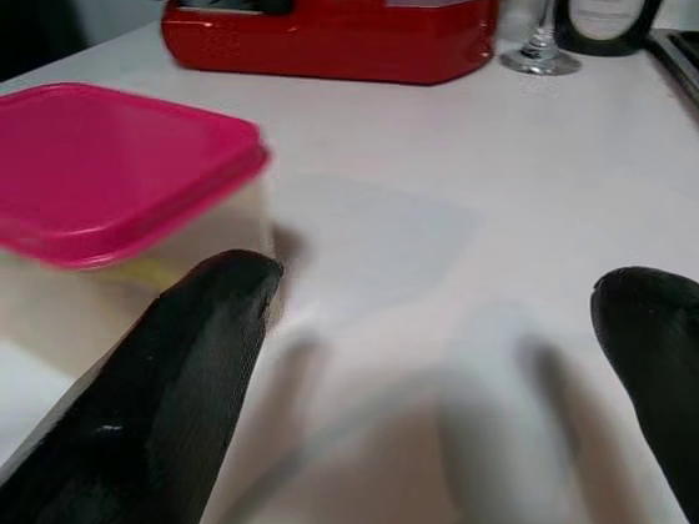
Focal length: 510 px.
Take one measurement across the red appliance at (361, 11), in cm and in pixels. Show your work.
Physical span ≈ 25.7 cm
Opposite edges: (165, 11), (497, 11)
Span in pixels = 497 − 165 = 332 px
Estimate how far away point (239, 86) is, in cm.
37.2
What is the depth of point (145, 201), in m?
0.114
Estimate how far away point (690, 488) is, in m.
0.074
